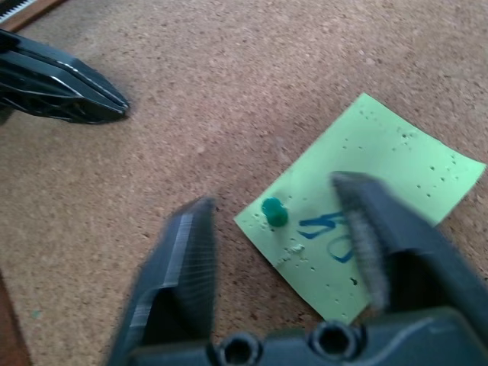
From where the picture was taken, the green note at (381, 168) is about 11.7 centimeters away.
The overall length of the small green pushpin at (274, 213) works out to 1.3 centimeters.
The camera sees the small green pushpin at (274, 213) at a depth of 10.9 centimeters.
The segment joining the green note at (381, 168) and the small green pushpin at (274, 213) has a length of 4.7 centimeters.
